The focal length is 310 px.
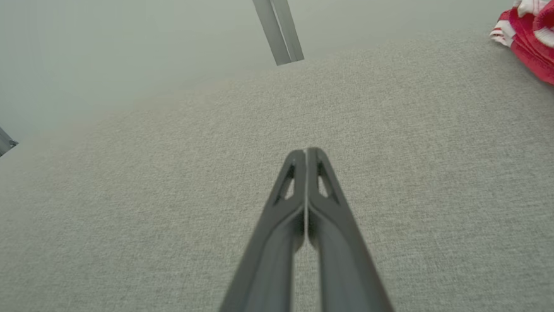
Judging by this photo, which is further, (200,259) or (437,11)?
(437,11)

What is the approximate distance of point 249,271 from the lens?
0.065 meters

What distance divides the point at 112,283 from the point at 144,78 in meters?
0.751

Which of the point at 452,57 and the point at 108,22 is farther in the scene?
the point at 108,22

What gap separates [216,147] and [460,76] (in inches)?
9.74

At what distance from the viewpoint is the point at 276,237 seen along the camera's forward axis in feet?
0.240

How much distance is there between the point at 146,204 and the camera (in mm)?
289

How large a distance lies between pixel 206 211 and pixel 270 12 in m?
0.587

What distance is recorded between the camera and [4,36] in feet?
2.801

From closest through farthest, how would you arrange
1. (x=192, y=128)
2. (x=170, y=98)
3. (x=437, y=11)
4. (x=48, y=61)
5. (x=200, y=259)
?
(x=200, y=259), (x=192, y=128), (x=170, y=98), (x=437, y=11), (x=48, y=61)

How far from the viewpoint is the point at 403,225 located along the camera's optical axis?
0.191 metres

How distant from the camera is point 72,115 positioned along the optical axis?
3.296ft

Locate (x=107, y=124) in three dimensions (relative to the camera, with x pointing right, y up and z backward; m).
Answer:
(-0.257, 0.049, -0.483)

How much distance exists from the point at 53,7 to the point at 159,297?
0.876 metres

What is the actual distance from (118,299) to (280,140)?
17.3 centimetres

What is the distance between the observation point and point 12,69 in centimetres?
92.2

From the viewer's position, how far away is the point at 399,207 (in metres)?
0.201

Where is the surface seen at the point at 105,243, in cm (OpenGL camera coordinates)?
(-14.2, -7.2, -27.1)

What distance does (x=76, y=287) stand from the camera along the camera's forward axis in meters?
0.250

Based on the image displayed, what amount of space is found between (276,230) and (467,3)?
750 millimetres

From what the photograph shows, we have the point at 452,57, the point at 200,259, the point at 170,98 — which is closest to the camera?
the point at 200,259

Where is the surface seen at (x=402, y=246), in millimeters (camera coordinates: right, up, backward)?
(74, -53, -183)

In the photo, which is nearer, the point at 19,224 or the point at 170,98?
the point at 19,224
